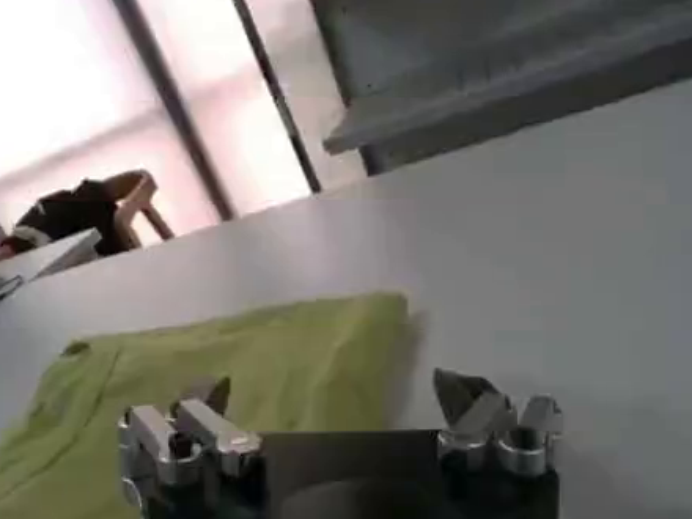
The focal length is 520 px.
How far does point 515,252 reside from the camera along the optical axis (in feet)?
1.110

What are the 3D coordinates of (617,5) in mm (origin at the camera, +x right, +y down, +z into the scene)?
(579, -542, 1151)

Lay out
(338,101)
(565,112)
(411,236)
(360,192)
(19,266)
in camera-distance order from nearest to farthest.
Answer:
(411,236) < (360,192) < (19,266) < (565,112) < (338,101)

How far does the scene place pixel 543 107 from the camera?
1.349 m

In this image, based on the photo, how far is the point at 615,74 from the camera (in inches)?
50.28

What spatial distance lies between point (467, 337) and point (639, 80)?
1264 millimetres

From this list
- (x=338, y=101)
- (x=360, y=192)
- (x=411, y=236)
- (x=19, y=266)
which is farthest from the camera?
(x=338, y=101)

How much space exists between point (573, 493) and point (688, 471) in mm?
37

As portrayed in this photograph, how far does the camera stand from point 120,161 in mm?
2069

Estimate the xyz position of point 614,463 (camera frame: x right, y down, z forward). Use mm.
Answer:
(96, 73, 187)

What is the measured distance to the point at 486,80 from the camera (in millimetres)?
1051

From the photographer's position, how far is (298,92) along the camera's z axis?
1.720 metres

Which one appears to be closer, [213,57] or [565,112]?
[565,112]

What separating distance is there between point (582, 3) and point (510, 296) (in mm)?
1219

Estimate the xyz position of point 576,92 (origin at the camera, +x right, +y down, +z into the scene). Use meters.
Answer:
(0.565, -0.410, 1.315)

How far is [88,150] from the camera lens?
6.811 feet

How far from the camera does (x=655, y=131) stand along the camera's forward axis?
41.8 centimetres

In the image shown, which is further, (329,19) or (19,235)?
(19,235)

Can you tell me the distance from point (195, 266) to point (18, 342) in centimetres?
23.0

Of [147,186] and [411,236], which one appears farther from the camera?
[147,186]

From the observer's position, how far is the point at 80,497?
0.894 ft

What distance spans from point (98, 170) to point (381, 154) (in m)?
1.284

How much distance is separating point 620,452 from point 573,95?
1.310 meters
